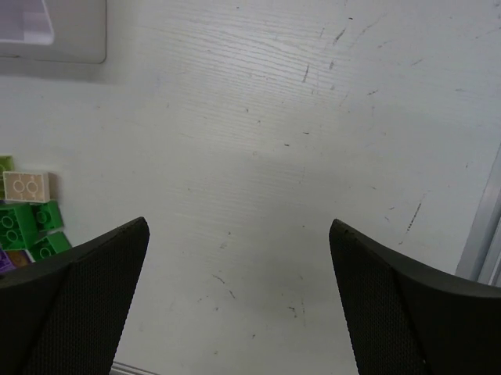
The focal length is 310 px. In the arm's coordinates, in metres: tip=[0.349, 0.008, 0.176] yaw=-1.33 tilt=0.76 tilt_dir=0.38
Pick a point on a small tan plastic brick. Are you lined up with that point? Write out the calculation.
Small tan plastic brick: at (23, 187)
Spot straight below the gripper: (266, 186)
Gap right in the picture: about -0.260 m
Gap up in the picture: about -0.005 m
Picture right, in the arm's axes = (cos(yaw), sin(yaw)) = (cos(-1.33), sin(-1.33)) = (0.238, -0.971)
Picture up, in the arm's axes = (-sin(yaw), cos(yaw)) = (0.971, 0.238)
Move = gap right * picture right + gap up * picture up = -0.260 * (0.238, -0.971) + (-0.005) * (0.971, 0.238) = (-0.067, 0.251) m
New position = tip + move = (0.349, 0.008) + (-0.067, 0.251) = (0.282, 0.259) m
Distance to move = sqrt((-0.067)^2 + 0.251^2) = 0.260 m
Lined up (within 0.02 m)? 0.260 >= 0.02, so no
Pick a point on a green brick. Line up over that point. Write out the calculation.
Green brick: at (18, 226)
Spot straight below the gripper: (266, 186)
Gap right in the picture: about -0.264 m
Gap up in the picture: about -0.046 m
Picture right, in the arm's axes = (cos(yaw), sin(yaw)) = (cos(-1.33), sin(-1.33)) = (0.238, -0.971)
Picture up, in the arm's axes = (-sin(yaw), cos(yaw)) = (0.971, 0.238)
Move = gap right * picture right + gap up * picture up = -0.264 * (0.238, -0.971) + (-0.046) * (0.971, 0.238) = (-0.107, 0.245) m
New position = tip + move = (0.349, 0.008) + (-0.107, 0.245) = (0.242, 0.253) m
Distance to move = sqrt((-0.107)^2 + 0.245^2) = 0.267 m
Lined up before moving (within 0.02 m)? 0.267 >= 0.02, so no
